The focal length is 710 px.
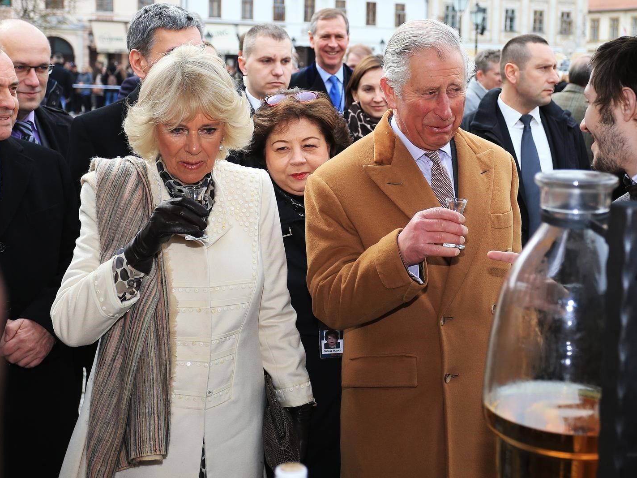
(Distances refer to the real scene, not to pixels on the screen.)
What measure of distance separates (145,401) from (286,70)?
12.6ft

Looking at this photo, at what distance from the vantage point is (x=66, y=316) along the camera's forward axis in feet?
7.93

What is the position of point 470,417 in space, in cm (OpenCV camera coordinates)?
(55, 65, 259)

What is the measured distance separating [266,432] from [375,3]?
166ft

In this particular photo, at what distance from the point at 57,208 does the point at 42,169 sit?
0.20 meters

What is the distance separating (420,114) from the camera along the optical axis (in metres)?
2.68

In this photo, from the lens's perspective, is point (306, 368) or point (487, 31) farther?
point (487, 31)

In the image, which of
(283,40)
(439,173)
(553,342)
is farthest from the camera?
(283,40)

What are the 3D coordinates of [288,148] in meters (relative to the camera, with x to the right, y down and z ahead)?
(-0.15, -0.44, 3.45)

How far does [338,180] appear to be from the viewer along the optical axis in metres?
2.70

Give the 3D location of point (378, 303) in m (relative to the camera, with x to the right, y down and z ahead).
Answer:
(0.20, 0.22, 2.40)

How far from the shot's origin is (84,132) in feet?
12.8

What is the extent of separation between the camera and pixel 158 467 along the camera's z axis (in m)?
2.48

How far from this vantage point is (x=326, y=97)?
11.9 ft

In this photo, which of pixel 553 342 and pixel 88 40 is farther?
pixel 88 40

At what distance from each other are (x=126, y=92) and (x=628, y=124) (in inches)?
165

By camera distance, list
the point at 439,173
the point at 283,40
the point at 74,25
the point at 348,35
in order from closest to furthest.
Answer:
the point at 439,173, the point at 283,40, the point at 348,35, the point at 74,25

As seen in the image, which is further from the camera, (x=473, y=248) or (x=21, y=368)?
(x=21, y=368)

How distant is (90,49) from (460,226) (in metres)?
48.5

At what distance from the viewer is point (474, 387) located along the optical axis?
102 inches

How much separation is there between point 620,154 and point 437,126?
25.7 inches

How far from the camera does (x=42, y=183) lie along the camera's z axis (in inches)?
128

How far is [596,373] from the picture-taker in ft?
3.41
